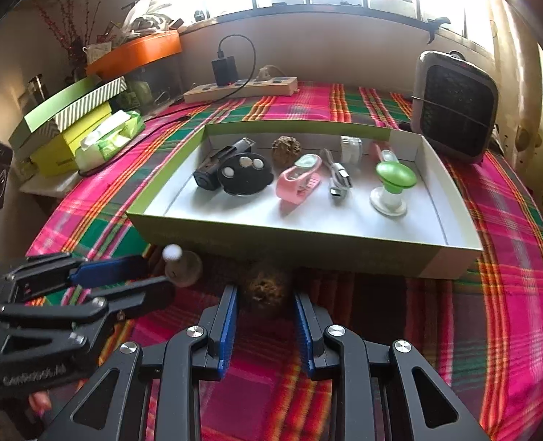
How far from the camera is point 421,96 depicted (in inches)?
7.75

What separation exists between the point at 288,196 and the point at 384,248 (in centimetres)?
8.4

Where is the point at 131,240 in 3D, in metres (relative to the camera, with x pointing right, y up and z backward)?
(-0.126, -0.016, -0.173)

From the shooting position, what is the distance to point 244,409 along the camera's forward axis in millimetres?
84

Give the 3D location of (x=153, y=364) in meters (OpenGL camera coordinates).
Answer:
(-0.041, -0.051, -0.059)

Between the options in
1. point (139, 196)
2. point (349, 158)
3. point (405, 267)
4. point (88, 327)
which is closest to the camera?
point (88, 327)

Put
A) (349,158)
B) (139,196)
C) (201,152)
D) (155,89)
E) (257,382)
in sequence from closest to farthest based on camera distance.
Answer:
(257,382) → (139,196) → (349,158) → (201,152) → (155,89)

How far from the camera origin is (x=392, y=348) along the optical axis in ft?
0.207

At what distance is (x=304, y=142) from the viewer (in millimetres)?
225

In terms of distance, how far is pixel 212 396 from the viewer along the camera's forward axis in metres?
0.089

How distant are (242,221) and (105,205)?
186mm

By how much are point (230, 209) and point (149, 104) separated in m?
0.511

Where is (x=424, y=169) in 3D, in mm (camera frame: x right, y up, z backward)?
(153, 53, -182)

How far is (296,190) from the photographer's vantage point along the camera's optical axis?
6.45 inches

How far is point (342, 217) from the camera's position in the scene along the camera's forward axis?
0.163 m

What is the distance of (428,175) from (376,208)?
0.076 metres

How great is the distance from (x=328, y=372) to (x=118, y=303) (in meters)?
0.100

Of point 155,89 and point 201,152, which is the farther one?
point 155,89

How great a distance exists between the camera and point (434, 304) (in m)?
0.109

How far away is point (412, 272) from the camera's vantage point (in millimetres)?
117

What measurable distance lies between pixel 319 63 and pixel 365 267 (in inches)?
20.98

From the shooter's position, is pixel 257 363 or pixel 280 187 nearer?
pixel 257 363

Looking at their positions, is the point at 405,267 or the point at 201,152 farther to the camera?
the point at 201,152
